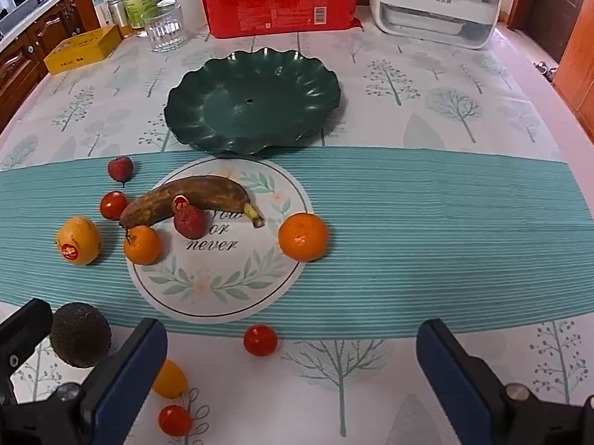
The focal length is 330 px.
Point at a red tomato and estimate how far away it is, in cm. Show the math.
Location: (261, 341)
Endpoints: (243, 340), (278, 340)
Size in pixels = 278 - 243 = 35 px
True size ≈ 2.9 cm
Depth = focal length × true size / size in pixels = 330 × 2.9 / 35 = 27.3 cm
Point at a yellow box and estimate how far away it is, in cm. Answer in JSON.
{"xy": [88, 47], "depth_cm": 56.5}
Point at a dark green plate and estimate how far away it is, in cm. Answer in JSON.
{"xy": [246, 102], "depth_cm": 44.6}
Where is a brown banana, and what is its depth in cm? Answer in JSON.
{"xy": [219, 193], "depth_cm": 33.6}
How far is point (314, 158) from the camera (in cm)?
39.1
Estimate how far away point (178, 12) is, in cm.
53.0
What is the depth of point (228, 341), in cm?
28.2
